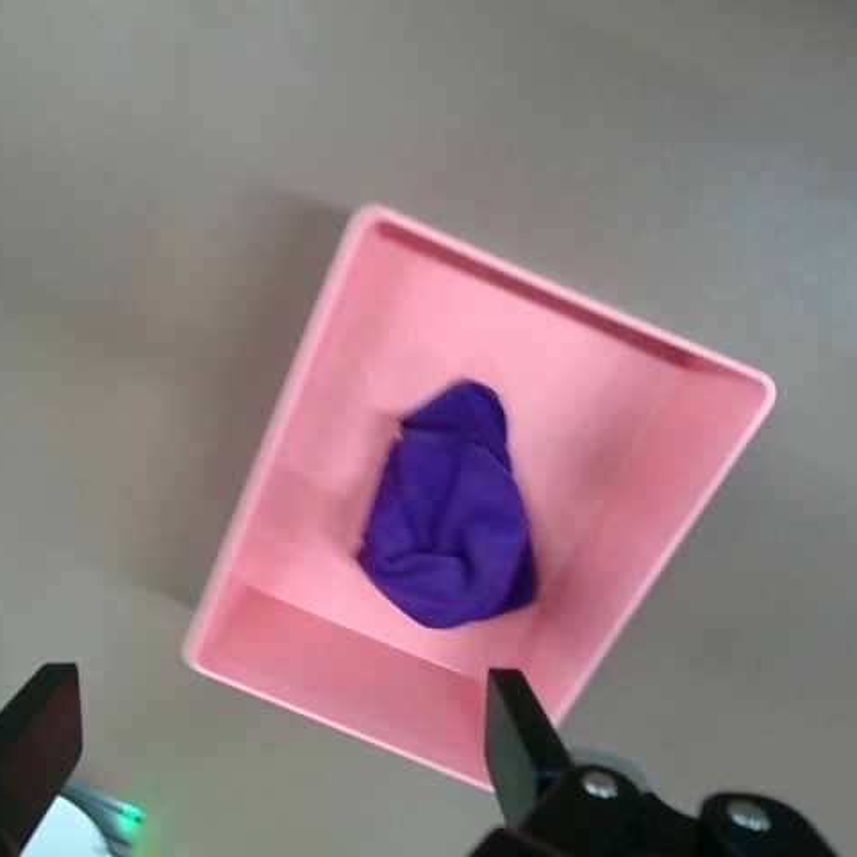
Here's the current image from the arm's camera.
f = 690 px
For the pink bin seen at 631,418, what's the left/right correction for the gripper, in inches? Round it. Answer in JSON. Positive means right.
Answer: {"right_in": 9}
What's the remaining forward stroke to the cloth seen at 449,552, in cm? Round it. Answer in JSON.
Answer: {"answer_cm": 30}
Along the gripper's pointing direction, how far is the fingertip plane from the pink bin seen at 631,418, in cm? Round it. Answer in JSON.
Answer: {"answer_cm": 32}
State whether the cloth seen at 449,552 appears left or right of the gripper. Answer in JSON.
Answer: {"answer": "right"}
